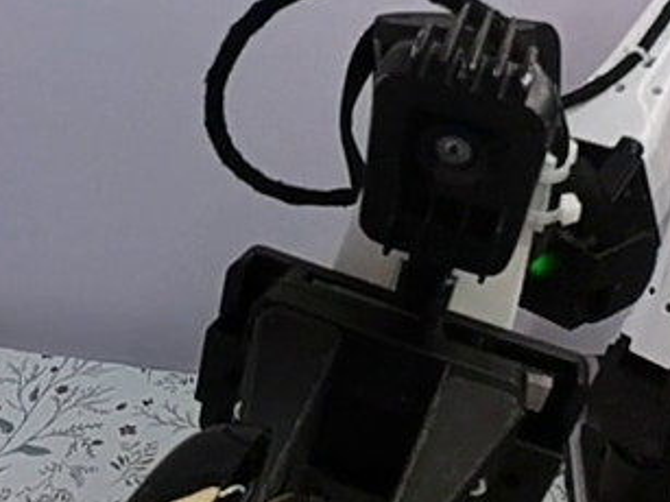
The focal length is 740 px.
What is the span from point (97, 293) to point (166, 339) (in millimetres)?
94

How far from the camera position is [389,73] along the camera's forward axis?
0.135 metres

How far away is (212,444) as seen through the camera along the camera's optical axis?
5.00 inches

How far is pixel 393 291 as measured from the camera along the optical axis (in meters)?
0.198

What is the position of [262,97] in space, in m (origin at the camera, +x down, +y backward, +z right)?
(-0.142, -0.673, -0.066)

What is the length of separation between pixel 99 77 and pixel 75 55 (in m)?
0.034

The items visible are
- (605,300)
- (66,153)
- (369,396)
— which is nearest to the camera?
(369,396)

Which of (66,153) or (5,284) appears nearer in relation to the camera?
(66,153)

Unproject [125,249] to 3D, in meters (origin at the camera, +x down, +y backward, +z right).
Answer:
(0.001, -0.775, -0.223)

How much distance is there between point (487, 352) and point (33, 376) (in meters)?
0.668

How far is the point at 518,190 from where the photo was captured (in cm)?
14.6

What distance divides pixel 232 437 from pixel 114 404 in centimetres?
61.4

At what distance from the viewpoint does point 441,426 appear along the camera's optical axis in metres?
0.160

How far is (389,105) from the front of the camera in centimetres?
14.0

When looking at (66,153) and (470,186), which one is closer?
(470,186)

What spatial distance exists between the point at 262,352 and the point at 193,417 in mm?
540

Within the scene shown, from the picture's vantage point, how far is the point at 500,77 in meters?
0.131

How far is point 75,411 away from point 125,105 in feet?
1.004

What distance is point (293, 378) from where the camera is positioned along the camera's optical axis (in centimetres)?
16.6

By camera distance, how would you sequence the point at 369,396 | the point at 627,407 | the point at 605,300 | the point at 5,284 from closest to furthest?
the point at 369,396, the point at 605,300, the point at 627,407, the point at 5,284

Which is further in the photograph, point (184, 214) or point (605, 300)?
point (184, 214)

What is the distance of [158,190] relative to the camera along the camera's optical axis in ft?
2.419

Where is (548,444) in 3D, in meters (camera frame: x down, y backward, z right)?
(0.053, -0.192, 0.058)
